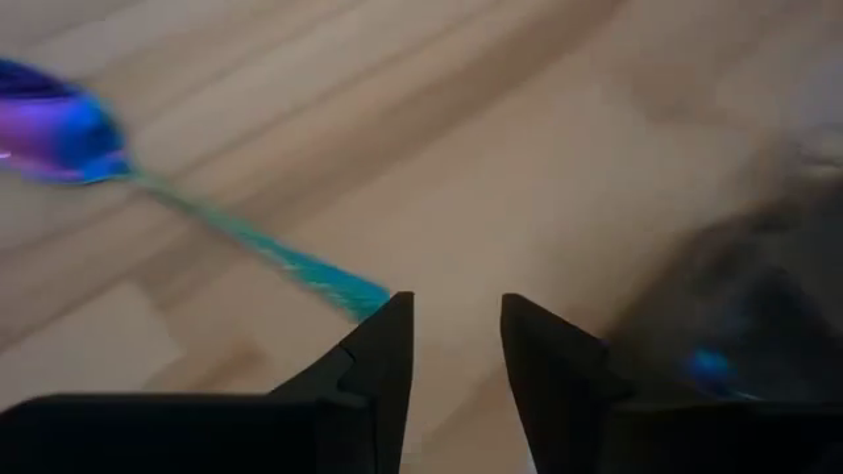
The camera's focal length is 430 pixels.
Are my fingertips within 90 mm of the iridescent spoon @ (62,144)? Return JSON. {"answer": false}
